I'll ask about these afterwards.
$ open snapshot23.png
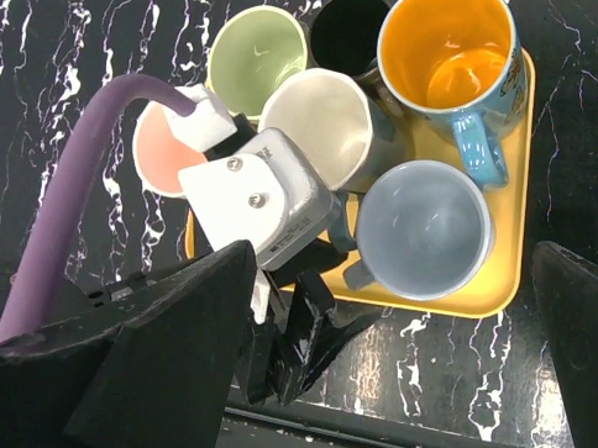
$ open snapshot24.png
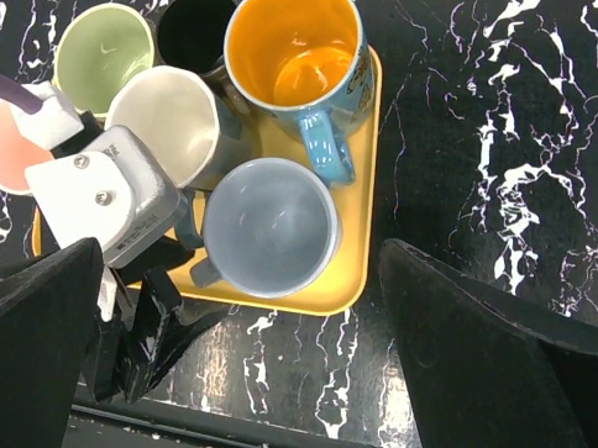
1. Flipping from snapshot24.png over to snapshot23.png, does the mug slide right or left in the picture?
right
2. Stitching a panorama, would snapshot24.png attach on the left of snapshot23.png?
no
